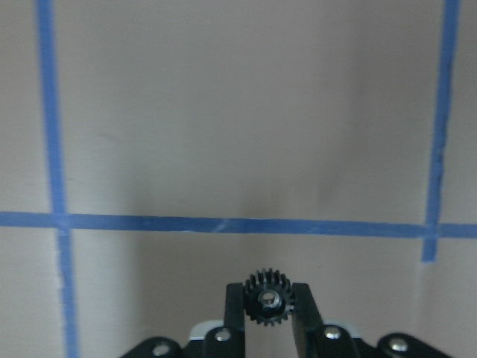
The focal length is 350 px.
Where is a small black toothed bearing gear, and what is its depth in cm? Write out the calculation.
Position in the image: (269, 294)
Opposite edges: (244, 298), (294, 296)
Size in the image = sqrt((294 - 244)^2 + (298 - 296)^2) = 50 px
Real size: about 2.1 cm
Depth = focal length * real size / size in the image = 350 * 2.1 / 50 = 14.7 cm
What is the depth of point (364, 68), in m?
0.21
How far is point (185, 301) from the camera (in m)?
0.23
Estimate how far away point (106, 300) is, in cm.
23.3
